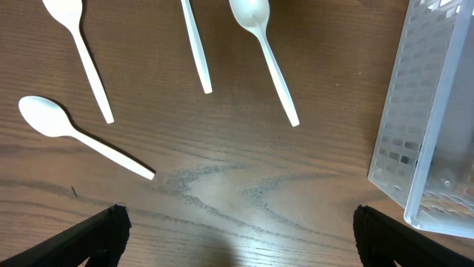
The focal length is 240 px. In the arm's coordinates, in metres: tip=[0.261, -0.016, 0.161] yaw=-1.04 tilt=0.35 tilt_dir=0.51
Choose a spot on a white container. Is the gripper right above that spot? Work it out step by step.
White container: pixel (422, 165)
Spot straight below the gripper: (236, 148)
Offset right in the image: about 0.151 m
Offset up in the image: about -0.001 m
Image right, in the arm's axes = (cos(yaw), sin(yaw)) = (cos(-1.04), sin(-1.04)) = (0.506, -0.862)
Image up, in the arm's axes = (-sin(yaw), cos(yaw)) = (0.862, 0.506)
Move = offset right * image right + offset up * image up = 0.151 * (0.506, -0.862) + (-0.001) * (0.862, 0.506) = (0.076, -0.131) m
Goal = tip + move = (0.261, -0.016) + (0.076, -0.131) = (0.337, -0.147) m
Length of the move = sqrt(0.076^2 + (-0.131)^2) = 0.151 m
Lined up (within 0.02 m)? 0.151 >= 0.02, so no
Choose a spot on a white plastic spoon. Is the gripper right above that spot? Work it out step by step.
White plastic spoon: pixel (45, 116)
Spot straight below the gripper: (236, 148)
Offset right in the image: about -0.213 m
Offset up in the image: about 0.034 m
Image right, in the arm's axes = (cos(yaw), sin(yaw)) = (cos(-1.04), sin(-1.04)) = (0.506, -0.862)
Image up, in the arm's axes = (-sin(yaw), cos(yaw)) = (0.862, 0.506)
Move = offset right * image right + offset up * image up = -0.213 * (0.506, -0.862) + 0.034 * (0.862, 0.506) = (-0.078, 0.201) m
Goal = tip + move = (0.261, -0.016) + (-0.078, 0.201) = (0.183, 0.185) m
Length of the move = sqrt((-0.078)^2 + 0.201^2) = 0.216 m
Lined up (within 0.02 m)? 0.216 >= 0.02, so no
